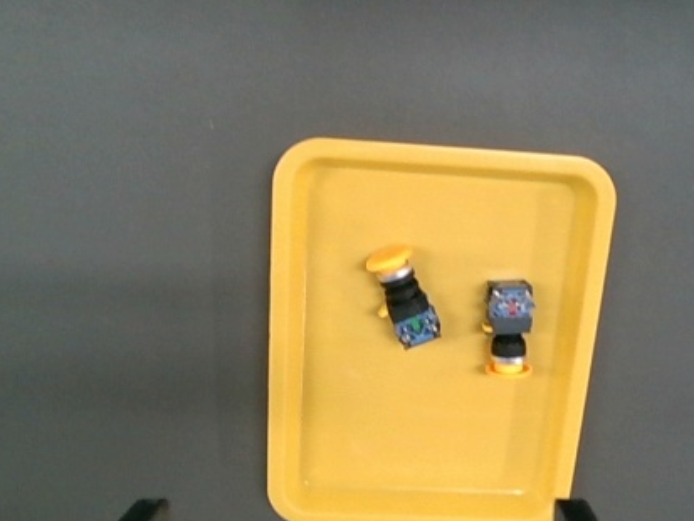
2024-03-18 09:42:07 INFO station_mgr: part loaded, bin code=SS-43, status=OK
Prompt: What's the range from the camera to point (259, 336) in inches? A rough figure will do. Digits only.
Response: 22

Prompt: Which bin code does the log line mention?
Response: SS-43

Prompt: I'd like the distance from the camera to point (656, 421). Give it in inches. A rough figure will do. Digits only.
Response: 22

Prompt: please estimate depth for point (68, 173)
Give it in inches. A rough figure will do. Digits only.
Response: 21

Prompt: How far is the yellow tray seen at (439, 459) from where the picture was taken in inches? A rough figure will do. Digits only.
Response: 23

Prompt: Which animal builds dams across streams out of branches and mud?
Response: The beaver

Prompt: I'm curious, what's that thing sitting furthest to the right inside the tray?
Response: It looks like a push-button switch with a yellow head, a black body and a boxy contact block.

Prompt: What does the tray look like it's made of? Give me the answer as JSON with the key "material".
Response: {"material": "plastic"}

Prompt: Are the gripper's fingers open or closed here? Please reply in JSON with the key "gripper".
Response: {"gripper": "open"}

